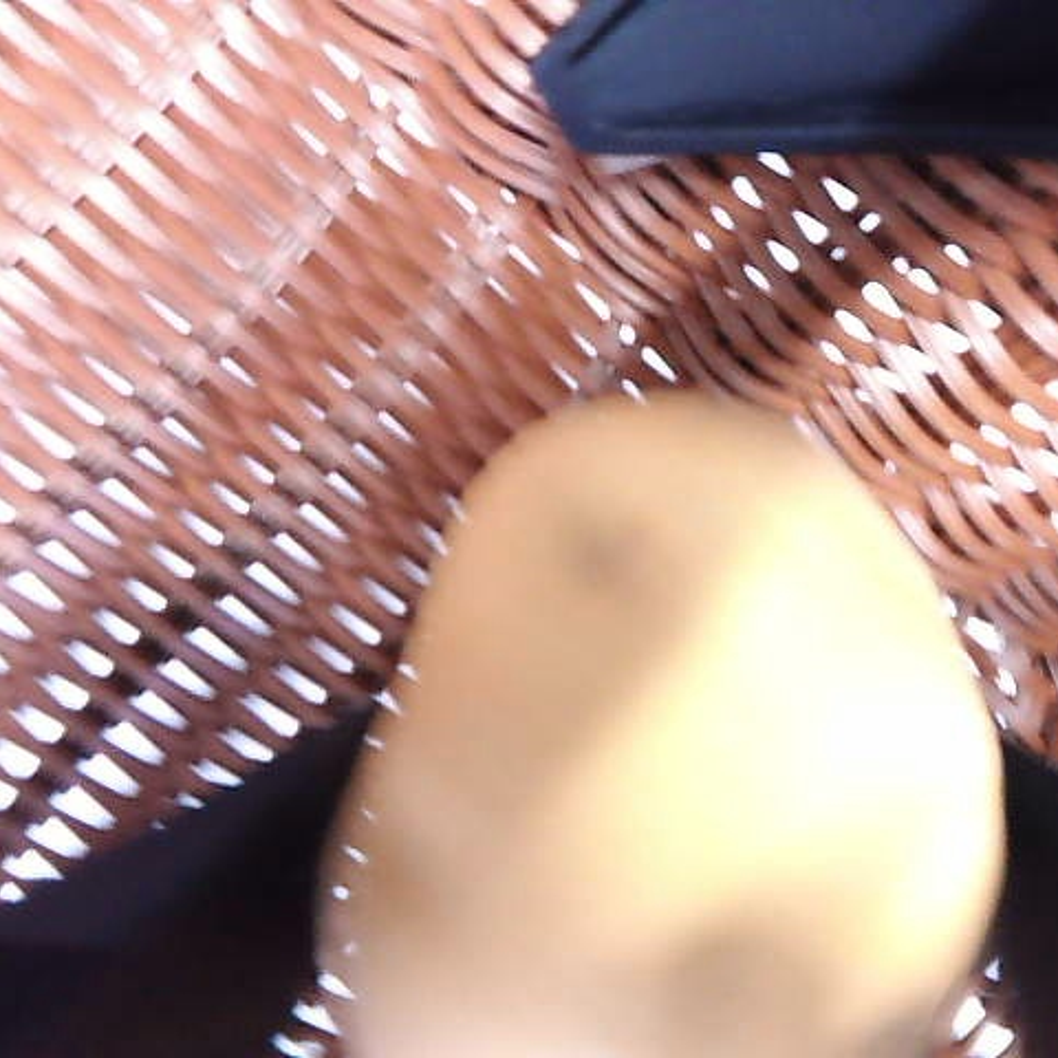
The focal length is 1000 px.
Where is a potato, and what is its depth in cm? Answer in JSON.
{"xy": [664, 739], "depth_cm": 8.6}
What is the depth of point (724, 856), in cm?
8.7
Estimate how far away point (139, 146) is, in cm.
14.5
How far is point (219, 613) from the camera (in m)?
0.165
